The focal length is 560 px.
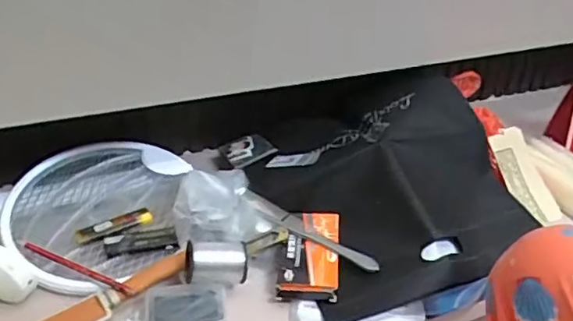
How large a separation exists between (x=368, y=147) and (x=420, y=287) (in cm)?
18.3

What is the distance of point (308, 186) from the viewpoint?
66.7cm

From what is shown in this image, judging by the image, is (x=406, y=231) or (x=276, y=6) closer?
(x=406, y=231)

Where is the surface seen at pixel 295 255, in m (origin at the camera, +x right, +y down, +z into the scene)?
(0.010, 0.102, 0.602)

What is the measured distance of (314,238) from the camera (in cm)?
60.8

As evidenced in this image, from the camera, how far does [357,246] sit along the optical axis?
60.2 cm

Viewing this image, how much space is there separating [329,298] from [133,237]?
0.221 m

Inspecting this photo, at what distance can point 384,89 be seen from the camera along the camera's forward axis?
2.701 ft

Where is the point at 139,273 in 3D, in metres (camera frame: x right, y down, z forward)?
(-0.153, 0.117, 0.584)

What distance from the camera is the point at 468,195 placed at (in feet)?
2.233

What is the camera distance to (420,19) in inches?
26.25

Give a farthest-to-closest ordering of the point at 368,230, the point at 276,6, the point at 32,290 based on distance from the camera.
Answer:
the point at 276,6, the point at 368,230, the point at 32,290

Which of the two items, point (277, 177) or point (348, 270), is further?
point (277, 177)

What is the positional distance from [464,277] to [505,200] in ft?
0.554

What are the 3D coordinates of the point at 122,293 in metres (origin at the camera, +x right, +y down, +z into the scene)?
(-0.160, 0.130, 0.547)

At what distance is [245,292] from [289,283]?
53 mm

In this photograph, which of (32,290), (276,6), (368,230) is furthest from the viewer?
(276,6)

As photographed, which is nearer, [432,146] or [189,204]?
[189,204]

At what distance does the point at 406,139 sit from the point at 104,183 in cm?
37.6

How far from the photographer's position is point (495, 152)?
29.10 inches

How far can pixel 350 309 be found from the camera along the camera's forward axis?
559 mm

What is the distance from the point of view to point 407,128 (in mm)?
707

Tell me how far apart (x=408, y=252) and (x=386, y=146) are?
0.447ft
